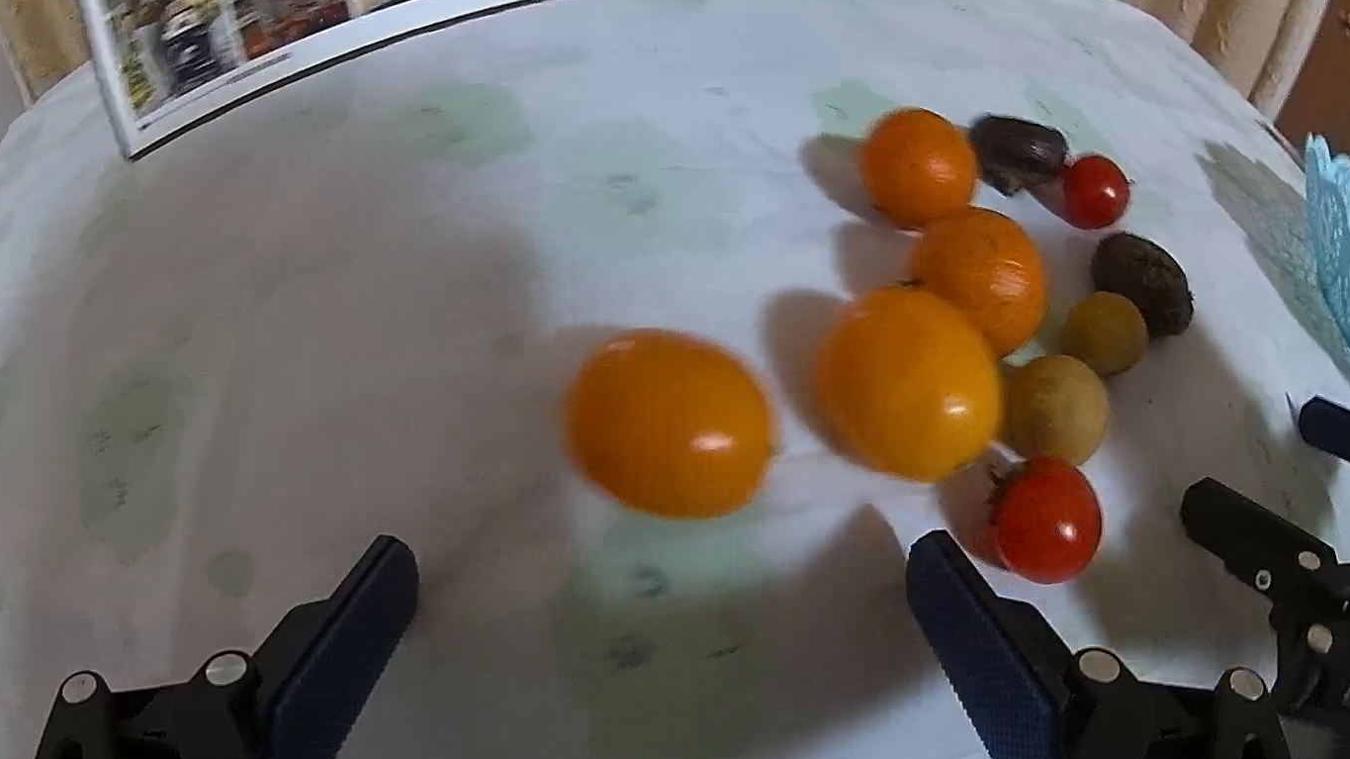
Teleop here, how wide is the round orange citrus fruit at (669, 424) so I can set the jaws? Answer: 3.9cm.
